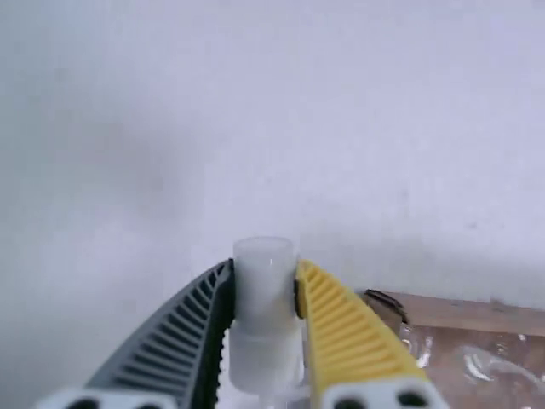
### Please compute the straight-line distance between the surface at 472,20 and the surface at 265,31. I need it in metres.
Approximately 0.119 m

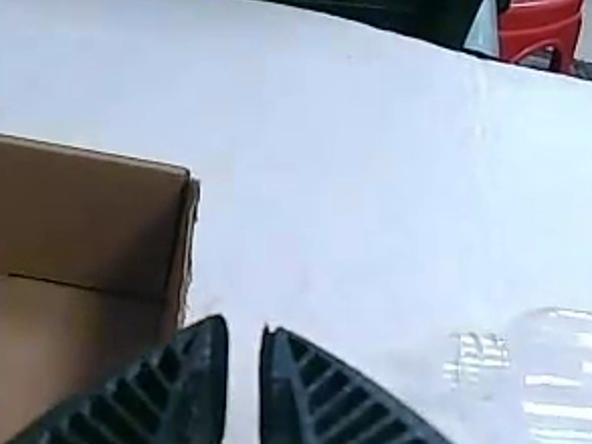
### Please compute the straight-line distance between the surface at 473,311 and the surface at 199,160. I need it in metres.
Approximately 0.118 m

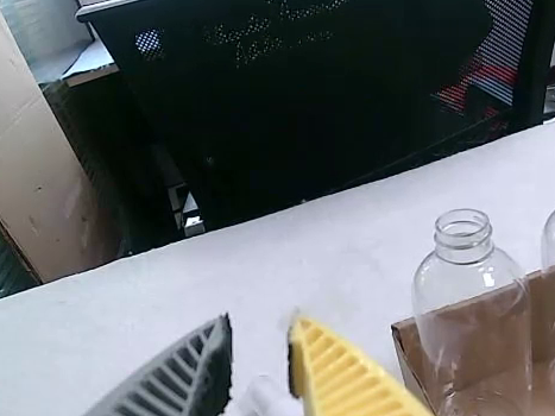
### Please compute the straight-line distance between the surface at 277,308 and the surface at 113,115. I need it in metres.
Approximately 1.581 m

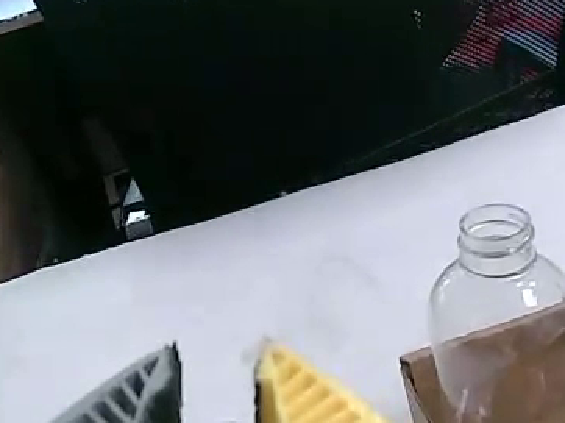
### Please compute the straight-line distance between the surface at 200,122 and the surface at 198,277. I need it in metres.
Approximately 0.241 m

